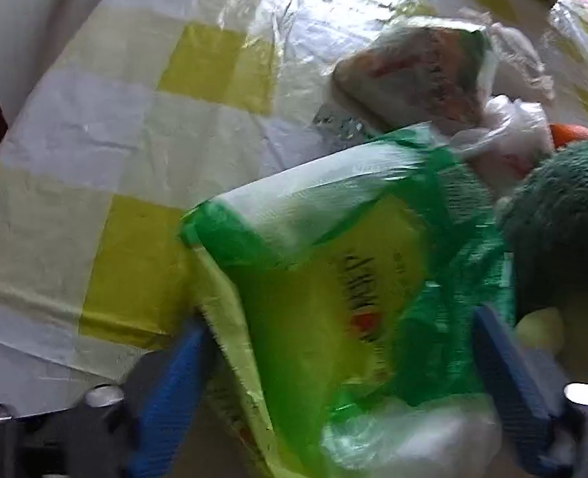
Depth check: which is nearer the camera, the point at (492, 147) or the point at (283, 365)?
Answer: point at (283, 365)
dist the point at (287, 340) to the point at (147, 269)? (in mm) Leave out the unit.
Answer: 64
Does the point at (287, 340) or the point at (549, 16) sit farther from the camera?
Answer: point at (549, 16)
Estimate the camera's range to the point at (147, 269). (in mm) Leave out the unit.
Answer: 145
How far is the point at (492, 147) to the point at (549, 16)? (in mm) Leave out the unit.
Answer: 366
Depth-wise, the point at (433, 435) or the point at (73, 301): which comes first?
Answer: point at (433, 435)
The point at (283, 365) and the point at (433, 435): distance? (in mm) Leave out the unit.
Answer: 44
